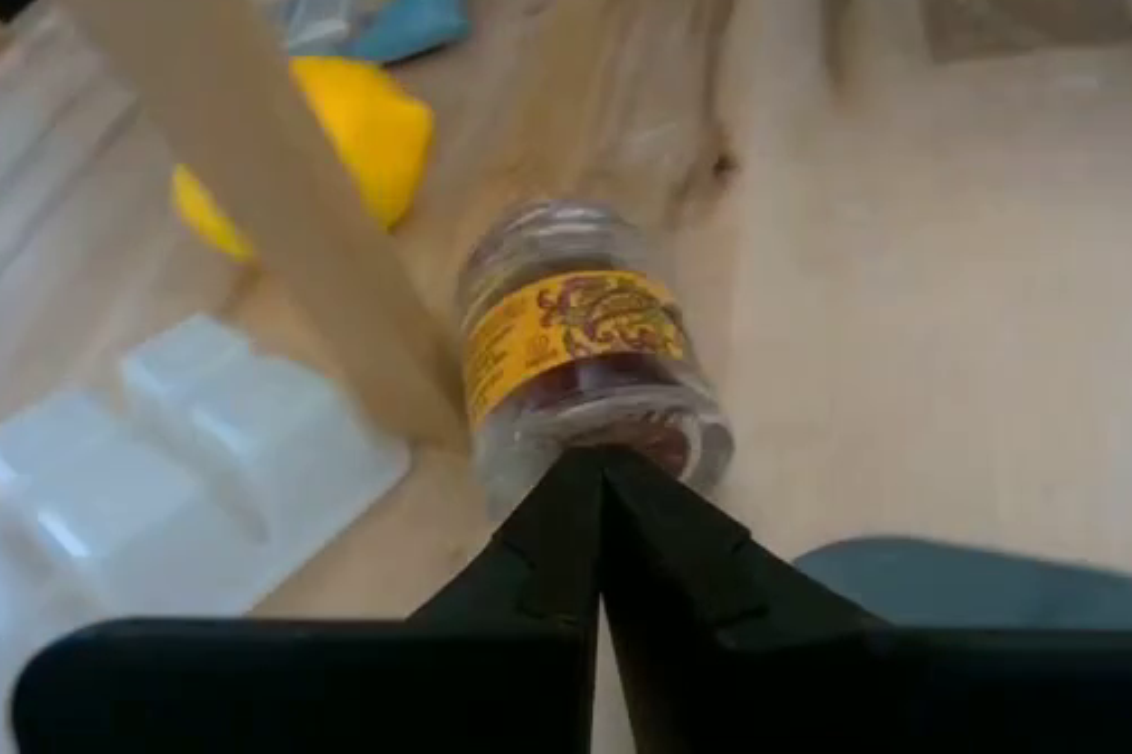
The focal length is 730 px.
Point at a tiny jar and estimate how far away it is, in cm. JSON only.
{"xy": [585, 377], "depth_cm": 10.3}
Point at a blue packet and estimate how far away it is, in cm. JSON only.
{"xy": [376, 12], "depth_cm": 24.9}
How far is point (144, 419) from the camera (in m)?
0.136
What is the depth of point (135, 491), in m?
0.119
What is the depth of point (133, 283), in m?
0.217
